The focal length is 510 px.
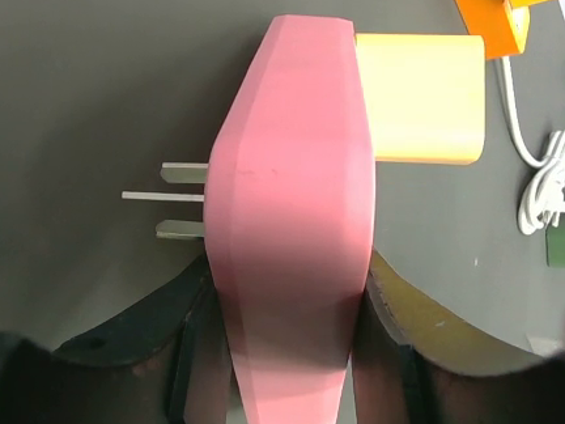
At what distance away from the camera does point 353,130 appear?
0.100 meters

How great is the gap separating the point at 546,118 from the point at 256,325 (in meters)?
0.554

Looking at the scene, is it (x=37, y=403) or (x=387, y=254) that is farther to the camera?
(x=387, y=254)

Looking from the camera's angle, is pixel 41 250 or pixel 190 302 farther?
pixel 41 250

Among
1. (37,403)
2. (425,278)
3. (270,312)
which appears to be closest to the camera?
(37,403)

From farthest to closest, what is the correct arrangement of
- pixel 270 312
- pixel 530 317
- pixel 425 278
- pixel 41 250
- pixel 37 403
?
pixel 530 317, pixel 425 278, pixel 41 250, pixel 270 312, pixel 37 403

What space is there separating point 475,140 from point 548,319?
489 millimetres

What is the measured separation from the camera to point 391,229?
28.6 centimetres

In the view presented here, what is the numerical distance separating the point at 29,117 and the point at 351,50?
0.090m

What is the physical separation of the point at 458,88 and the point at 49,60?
0.410 feet

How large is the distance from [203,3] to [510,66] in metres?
0.371

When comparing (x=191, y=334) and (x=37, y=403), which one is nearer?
(x=37, y=403)

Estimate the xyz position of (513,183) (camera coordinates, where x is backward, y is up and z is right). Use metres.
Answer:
(-0.464, 0.026, 0.212)

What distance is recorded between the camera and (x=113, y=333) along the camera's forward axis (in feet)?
0.266

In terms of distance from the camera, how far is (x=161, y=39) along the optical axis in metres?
0.165

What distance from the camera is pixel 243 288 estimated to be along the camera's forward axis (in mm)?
105

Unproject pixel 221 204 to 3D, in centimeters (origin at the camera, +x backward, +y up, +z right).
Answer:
(-9.4, 0.1, -1.1)

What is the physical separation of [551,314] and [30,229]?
1.922 ft

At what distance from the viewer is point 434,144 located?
16.6 centimetres

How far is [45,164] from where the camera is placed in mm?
138

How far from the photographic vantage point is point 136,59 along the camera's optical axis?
0.158 metres

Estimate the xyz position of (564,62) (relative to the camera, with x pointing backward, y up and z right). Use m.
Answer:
(-0.638, 0.192, 0.362)

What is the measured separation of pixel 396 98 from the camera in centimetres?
16.4
